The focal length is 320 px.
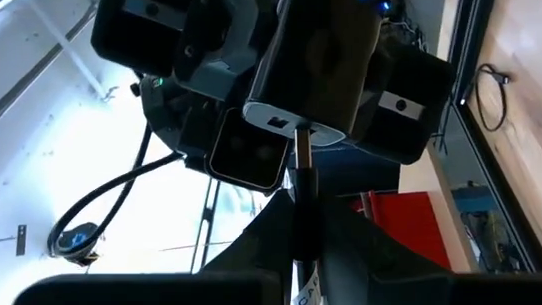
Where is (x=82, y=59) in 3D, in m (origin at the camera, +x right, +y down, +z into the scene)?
(-1.934, -0.954, 3.301)

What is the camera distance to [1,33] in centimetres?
258.5

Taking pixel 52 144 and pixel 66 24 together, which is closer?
pixel 52 144

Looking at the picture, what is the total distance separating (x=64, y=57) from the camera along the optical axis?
3136 mm

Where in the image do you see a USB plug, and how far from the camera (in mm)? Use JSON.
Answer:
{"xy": [300, 169], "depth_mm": 99}

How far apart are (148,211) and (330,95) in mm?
3821

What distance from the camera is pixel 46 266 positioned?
256.1 centimetres

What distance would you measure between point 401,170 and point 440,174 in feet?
1.770

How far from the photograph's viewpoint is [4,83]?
2.546 metres

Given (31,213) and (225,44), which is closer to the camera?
(225,44)

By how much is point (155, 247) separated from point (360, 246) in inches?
151.09

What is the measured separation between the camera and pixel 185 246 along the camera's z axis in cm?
369.4

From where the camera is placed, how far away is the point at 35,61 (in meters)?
2.834

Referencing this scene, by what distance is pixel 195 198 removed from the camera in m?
4.189

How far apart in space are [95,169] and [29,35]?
4.296ft

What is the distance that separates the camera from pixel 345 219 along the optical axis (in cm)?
8.2

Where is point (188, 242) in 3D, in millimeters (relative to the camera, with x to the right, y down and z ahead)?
(-950, 1037, 3747)

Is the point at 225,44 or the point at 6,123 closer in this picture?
the point at 225,44
